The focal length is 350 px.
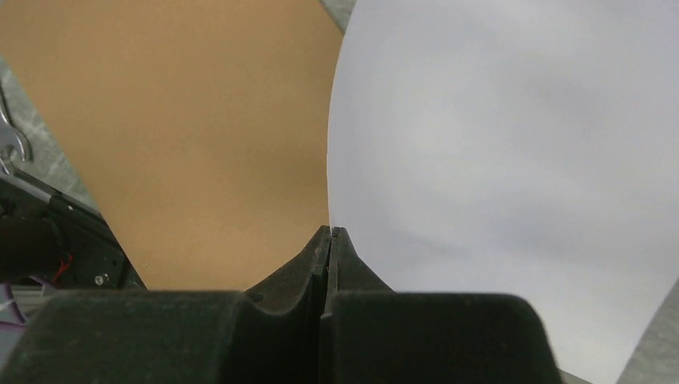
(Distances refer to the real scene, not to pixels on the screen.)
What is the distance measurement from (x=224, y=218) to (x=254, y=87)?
0.12 metres

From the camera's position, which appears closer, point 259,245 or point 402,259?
point 402,259

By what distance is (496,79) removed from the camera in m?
0.26

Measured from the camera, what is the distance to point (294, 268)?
3.81 inches

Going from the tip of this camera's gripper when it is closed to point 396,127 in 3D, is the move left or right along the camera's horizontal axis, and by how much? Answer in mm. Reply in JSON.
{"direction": "right", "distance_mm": 46}

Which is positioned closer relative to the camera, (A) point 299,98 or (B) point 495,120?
(B) point 495,120

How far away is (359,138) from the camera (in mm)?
282

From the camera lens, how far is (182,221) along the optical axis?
33.7cm

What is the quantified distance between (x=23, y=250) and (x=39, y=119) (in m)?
0.14

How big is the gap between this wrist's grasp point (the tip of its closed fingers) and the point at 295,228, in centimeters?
16.6

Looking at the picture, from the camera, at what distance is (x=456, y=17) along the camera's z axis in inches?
10.08

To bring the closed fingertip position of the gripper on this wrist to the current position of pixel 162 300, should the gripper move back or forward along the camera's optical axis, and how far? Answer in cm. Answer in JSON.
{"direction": "back", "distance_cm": 11.6}

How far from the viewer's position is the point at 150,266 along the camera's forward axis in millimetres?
350

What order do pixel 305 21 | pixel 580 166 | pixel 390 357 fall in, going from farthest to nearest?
pixel 305 21, pixel 580 166, pixel 390 357

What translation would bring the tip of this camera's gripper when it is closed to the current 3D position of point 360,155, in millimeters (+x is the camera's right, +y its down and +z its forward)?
(18, -47, 134)

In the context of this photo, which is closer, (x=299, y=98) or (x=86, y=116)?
(x=299, y=98)

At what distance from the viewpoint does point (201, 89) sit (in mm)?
321

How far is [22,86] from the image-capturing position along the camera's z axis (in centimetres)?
36.8

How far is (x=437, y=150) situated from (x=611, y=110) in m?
0.12

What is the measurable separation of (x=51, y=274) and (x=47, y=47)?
0.780ft

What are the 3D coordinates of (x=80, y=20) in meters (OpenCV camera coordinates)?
(-0.266, -0.171, 0.345)

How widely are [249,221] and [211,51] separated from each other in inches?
6.27

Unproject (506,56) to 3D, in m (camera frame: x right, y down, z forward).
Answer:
(0.119, -0.099, 0.256)

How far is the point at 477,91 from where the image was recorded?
26.2 centimetres

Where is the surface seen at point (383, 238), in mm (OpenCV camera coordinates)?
(31, 40, 287)

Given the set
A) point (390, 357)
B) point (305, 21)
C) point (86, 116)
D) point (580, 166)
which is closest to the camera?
point (390, 357)

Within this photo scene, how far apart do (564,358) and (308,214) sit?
9.33 inches
